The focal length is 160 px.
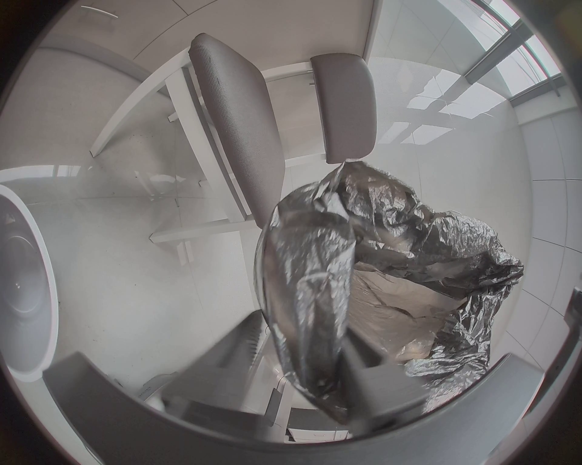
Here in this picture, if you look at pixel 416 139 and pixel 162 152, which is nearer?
pixel 162 152

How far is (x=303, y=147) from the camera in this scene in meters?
0.874

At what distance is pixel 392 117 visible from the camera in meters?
0.709

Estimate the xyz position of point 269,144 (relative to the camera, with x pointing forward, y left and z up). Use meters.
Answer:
(0.327, 0.049, 0.200)

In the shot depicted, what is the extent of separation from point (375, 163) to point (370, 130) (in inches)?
15.55

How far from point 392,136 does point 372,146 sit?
44.3 cm

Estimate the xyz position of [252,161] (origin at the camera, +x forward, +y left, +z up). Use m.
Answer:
(0.238, 0.063, 0.115)

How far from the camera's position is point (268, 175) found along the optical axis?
0.971 ft

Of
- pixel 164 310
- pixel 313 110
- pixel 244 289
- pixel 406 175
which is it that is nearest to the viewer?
pixel 164 310

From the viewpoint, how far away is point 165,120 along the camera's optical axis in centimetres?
44.1

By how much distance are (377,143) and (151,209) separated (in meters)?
1.139

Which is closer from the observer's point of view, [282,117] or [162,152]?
[162,152]

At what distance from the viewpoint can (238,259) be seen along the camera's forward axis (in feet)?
3.328

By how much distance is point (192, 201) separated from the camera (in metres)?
0.640

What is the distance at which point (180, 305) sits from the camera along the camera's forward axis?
20.22 inches

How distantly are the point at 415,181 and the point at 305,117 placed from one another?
74.1 centimetres

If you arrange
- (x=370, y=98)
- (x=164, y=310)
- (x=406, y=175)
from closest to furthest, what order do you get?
(x=370, y=98), (x=164, y=310), (x=406, y=175)

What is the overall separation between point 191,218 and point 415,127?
134.5cm

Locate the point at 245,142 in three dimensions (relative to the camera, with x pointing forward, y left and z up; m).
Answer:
(0.214, 0.069, 0.137)

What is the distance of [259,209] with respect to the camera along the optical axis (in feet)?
0.938

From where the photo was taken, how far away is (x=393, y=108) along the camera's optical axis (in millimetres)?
692

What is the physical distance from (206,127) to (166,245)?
1.599 feet

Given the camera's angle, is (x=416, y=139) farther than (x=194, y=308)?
Yes
